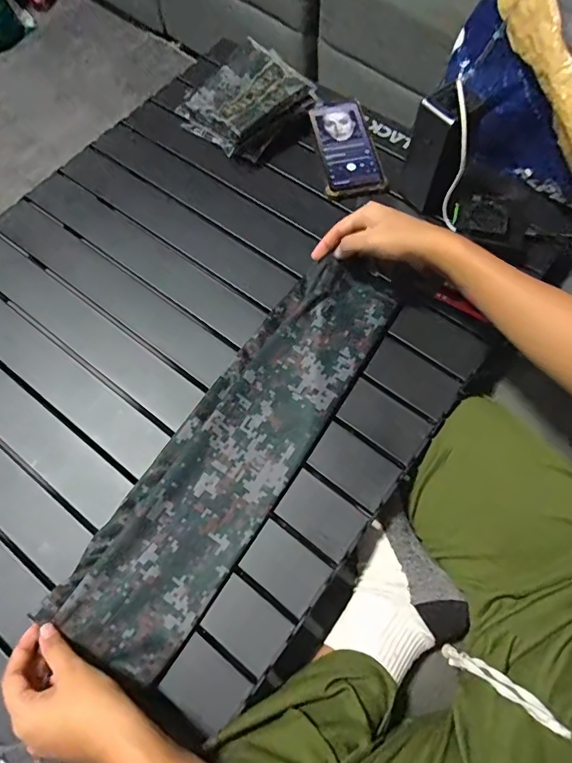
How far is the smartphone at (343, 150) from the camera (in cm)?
63.4
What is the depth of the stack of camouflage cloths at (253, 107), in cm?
64.2
